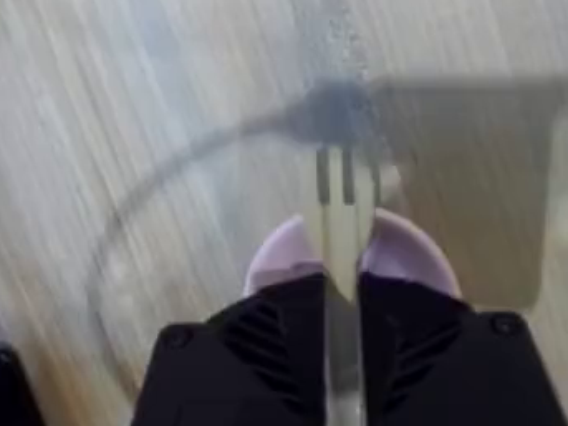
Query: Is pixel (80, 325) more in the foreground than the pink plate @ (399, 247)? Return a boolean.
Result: false
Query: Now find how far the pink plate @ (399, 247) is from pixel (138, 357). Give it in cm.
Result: Somewhere around 12.1 cm.
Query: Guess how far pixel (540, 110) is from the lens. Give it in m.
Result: Around 0.197 m.
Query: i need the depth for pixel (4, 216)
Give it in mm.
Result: 260 mm.
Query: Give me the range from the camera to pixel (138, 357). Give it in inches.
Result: About 10.1 in.
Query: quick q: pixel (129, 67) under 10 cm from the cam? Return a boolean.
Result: false
